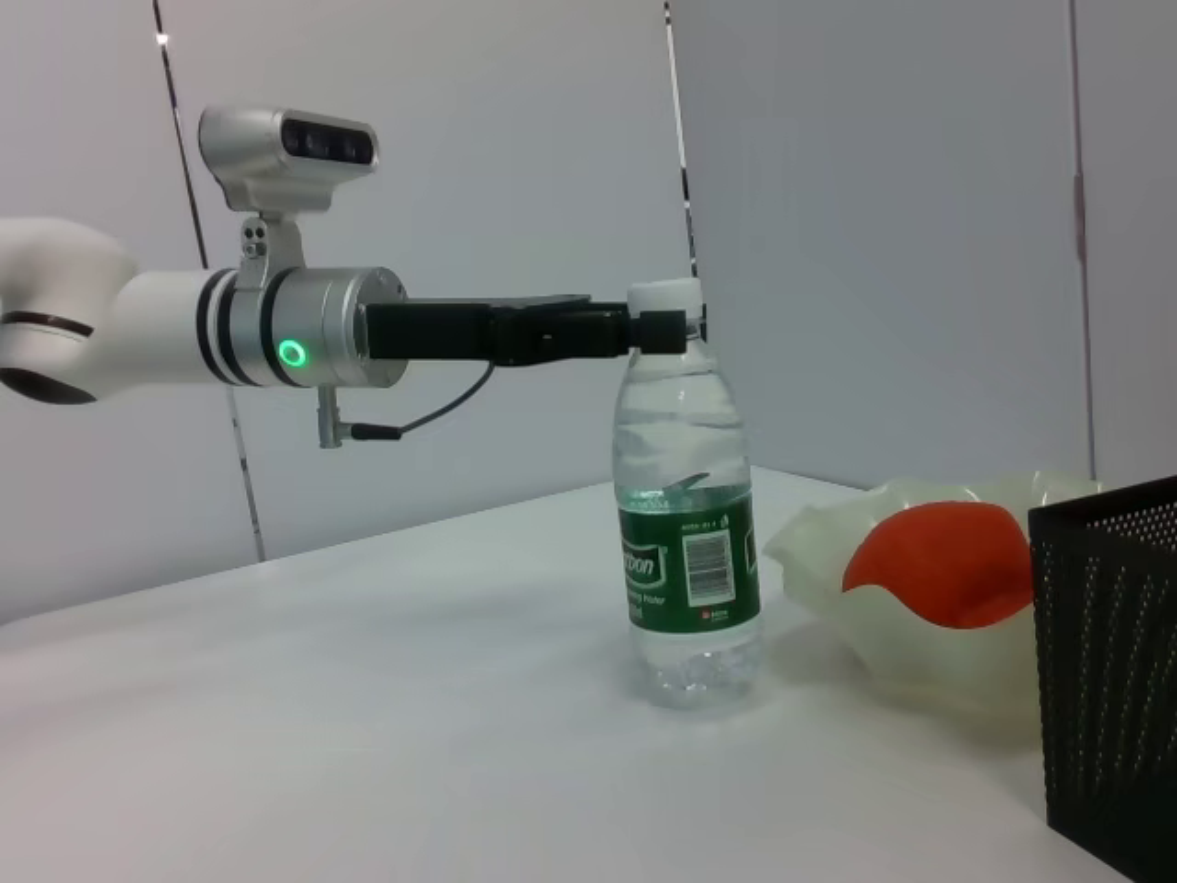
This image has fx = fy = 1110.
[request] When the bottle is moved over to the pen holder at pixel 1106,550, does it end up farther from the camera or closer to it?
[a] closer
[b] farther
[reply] a
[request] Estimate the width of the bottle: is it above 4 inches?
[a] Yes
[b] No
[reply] b
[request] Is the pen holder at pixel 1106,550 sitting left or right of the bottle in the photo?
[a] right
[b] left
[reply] a
